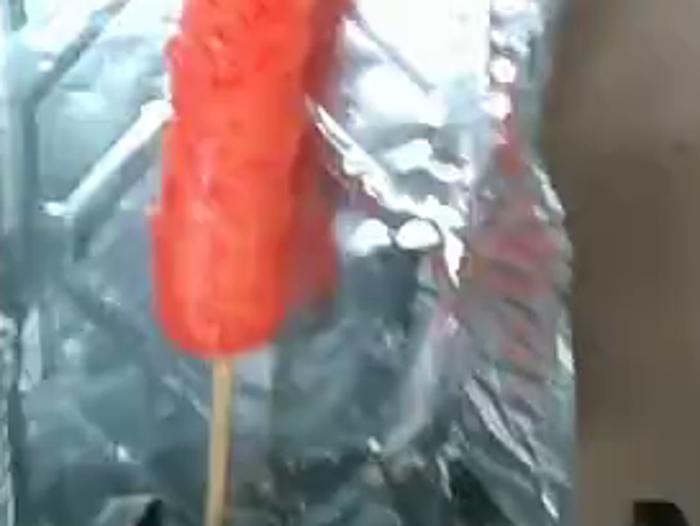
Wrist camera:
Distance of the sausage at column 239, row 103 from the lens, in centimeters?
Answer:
I'd estimate 19.2 centimeters.
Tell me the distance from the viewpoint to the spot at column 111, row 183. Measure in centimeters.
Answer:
It's roughly 21.9 centimeters from the lens.
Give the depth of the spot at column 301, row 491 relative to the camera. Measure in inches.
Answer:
8.9 inches, roughly.
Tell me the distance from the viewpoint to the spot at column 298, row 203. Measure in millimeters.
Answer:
Around 205 millimeters.
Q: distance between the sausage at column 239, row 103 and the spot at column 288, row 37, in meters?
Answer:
Estimated: 0.016 meters.
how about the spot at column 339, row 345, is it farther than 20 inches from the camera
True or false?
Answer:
false
